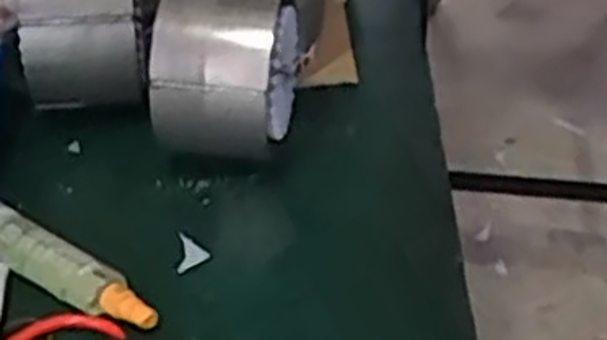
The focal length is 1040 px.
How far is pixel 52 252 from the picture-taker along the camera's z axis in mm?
783

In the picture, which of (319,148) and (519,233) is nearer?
(319,148)

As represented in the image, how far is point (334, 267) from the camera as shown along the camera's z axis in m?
0.825

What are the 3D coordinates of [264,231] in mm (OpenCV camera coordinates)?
(-32, 51, 852)

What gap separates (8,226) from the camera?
0.795m

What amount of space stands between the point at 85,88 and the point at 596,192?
1171 mm

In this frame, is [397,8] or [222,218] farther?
[397,8]

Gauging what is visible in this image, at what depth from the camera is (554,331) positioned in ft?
5.523

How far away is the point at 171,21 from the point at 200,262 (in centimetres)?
19.7

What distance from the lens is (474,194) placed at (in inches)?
73.24

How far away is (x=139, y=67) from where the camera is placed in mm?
968

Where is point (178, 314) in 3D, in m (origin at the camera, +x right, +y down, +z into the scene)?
(-0.093, 0.107, 0.765)

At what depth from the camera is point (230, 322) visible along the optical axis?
2.522ft

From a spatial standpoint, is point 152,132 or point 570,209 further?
point 570,209

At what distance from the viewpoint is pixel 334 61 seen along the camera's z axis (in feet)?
3.661

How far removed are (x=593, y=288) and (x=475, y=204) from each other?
267 mm

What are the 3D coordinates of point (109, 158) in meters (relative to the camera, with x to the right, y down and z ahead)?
(-0.171, -0.010, 0.914)

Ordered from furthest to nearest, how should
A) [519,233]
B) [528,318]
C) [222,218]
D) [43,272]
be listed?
[519,233] > [528,318] > [222,218] > [43,272]

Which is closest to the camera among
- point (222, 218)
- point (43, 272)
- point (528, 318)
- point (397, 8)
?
point (43, 272)

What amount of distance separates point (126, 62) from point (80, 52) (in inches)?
2.33

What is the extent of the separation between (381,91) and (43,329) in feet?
1.428

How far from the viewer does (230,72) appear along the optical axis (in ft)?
2.842

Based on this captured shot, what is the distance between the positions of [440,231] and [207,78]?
9.16 inches
